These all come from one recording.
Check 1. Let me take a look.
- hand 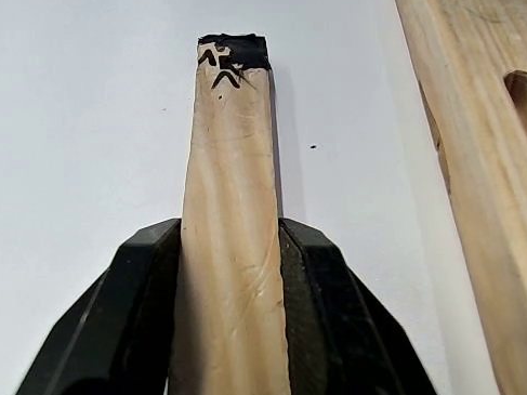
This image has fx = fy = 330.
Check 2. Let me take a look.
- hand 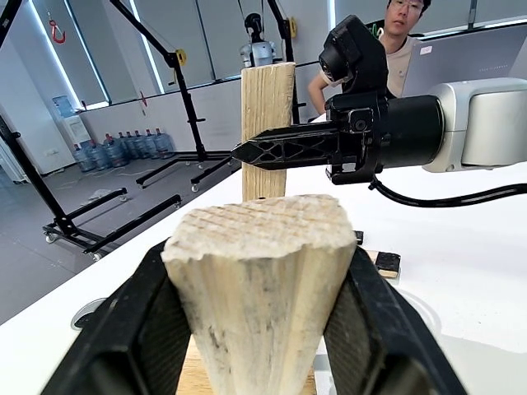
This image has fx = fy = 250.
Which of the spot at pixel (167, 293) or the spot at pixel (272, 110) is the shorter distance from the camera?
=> The spot at pixel (167, 293).
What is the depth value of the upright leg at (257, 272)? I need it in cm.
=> 6 cm.
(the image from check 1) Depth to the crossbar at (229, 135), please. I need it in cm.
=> 10 cm.
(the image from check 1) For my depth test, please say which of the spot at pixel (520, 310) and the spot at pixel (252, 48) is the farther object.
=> The spot at pixel (252, 48).
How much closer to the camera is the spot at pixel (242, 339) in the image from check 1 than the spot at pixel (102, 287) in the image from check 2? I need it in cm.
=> 32 cm.
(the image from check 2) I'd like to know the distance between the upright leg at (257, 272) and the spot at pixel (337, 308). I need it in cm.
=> 3 cm.
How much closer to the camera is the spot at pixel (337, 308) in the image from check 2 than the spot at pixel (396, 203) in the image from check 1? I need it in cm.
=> 5 cm.
